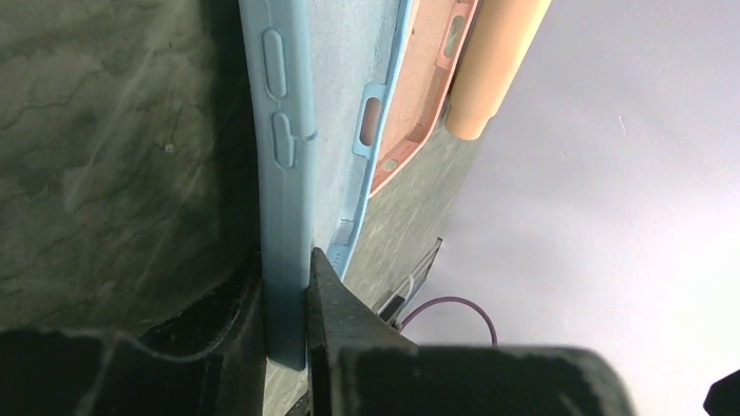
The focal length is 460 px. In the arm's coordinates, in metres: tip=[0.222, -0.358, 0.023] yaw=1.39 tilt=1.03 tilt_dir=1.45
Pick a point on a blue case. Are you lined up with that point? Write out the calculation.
Blue case: pixel (285, 156)
Spot straight below the gripper: (265, 241)
Offset right in the image ~ -0.014 m (as if seen from straight overhead; perspective puts the point's pixel right of the landing spot)
Offset up in the image ~ 0.058 m
Image right, in the arm's axes = (cos(yaw), sin(yaw)) = (cos(1.39), sin(1.39)) = (0.180, 0.984)
Image up, in the arm's axes = (-sin(yaw), cos(yaw)) = (-0.984, 0.180)
Move = offset right * image right + offset up * image up = -0.014 * (0.180, 0.984) + 0.058 * (-0.984, 0.180) = (-0.060, -0.003) m
Target = tip + move = (0.222, -0.358) + (-0.060, -0.003) = (0.162, -0.361) m
Length of the move = sqrt((-0.060)**2 + (-0.003)**2) = 0.060 m
Lined up (within 0.02 m)? 0.060 >= 0.02, so no
